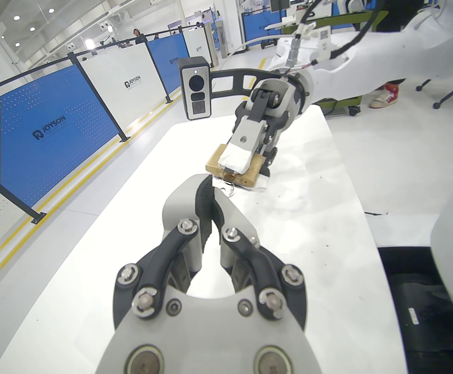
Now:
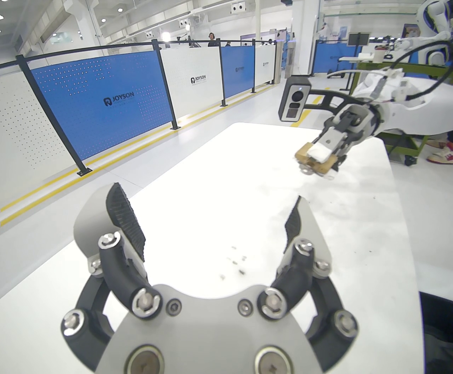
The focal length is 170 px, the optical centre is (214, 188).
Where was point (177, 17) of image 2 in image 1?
[96, 21]
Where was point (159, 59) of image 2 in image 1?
[82, 72]
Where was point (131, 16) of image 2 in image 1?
[47, 32]
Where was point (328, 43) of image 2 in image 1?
[254, 13]
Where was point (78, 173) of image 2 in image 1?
[32, 221]
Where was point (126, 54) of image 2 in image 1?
[44, 77]
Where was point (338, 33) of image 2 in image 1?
[261, 2]
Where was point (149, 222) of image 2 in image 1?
[90, 284]
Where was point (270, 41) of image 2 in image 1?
[198, 24]
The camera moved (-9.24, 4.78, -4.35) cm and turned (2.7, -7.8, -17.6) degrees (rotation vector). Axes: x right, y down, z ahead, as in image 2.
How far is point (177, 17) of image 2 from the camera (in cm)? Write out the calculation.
Match in image 1: (96, 21)
Lens distortion: too large to triangulate
Depth ≈ 451.5 cm
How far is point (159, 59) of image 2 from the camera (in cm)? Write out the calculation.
Match in image 1: (82, 72)
Lens distortion: too large to triangulate
Depth ≈ 218.1 cm
